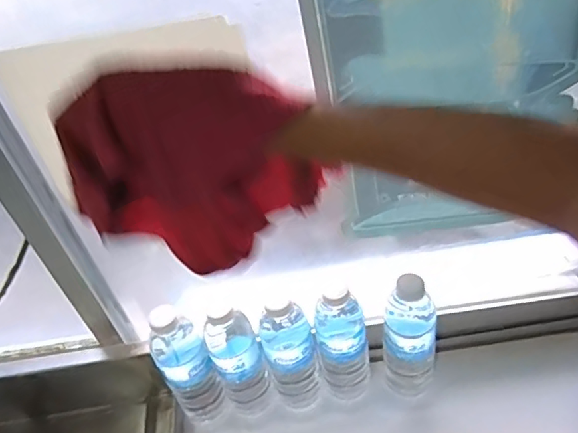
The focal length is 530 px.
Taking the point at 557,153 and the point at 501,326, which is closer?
the point at 557,153

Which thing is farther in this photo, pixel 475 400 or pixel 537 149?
pixel 475 400

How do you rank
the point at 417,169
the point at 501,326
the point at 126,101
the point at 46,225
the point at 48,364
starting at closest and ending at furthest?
the point at 417,169 < the point at 126,101 < the point at 46,225 < the point at 48,364 < the point at 501,326

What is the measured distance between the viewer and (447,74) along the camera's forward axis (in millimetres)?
451

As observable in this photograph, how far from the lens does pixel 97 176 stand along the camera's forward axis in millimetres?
459

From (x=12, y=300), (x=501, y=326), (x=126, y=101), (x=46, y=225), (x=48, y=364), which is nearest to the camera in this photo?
(x=126, y=101)

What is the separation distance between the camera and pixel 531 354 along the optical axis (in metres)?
0.67

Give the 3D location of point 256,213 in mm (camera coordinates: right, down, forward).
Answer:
(-32, -3, 528)

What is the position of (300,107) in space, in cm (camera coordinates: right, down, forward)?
(0.9, -8.5, 41.4)

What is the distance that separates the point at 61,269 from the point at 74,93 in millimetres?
214

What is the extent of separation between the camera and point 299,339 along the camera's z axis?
0.61m

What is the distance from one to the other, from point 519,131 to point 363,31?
0.511 feet

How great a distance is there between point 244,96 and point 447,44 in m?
0.17

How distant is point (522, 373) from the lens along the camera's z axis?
0.66 m

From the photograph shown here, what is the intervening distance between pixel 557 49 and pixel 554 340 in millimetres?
376

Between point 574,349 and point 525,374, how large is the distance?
2.53 inches

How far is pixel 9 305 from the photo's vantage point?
3.892 ft

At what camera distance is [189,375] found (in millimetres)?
611

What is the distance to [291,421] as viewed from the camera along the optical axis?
676mm

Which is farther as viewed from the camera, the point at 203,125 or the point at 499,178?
the point at 203,125

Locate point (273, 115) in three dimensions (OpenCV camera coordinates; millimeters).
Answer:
(-12, -80, 422)

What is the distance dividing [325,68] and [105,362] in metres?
0.43

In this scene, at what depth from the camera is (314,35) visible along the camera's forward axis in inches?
16.79
